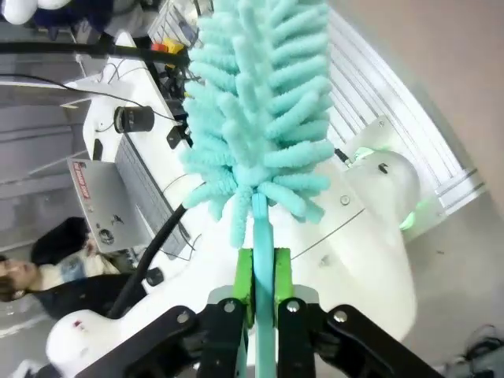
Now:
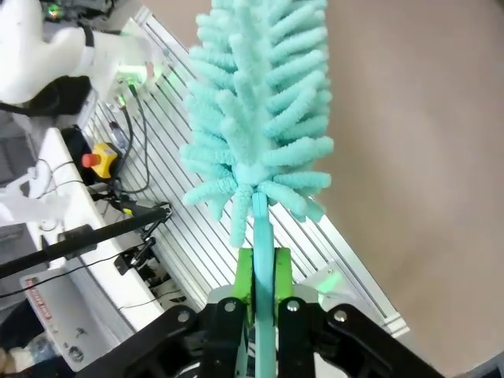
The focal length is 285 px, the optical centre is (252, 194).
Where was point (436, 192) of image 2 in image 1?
[461, 10]
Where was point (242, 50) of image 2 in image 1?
moved
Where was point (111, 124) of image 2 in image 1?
[180, 23]
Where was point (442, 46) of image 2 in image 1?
out of view
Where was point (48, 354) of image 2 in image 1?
[78, 274]
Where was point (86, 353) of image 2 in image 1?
[117, 238]
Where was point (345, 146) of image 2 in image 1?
out of view
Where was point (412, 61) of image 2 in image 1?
out of view
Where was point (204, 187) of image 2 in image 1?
moved
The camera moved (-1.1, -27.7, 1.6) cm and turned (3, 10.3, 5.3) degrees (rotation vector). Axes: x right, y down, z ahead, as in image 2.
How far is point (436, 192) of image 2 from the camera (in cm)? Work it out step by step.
In image 1: (461, 10)
Lens distortion: too large to triangulate
Depth by eye ≈ 31.5 cm
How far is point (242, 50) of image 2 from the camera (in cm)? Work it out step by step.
In image 1: it moved, so can't triangulate
Depth by eye ≈ 10.8 cm
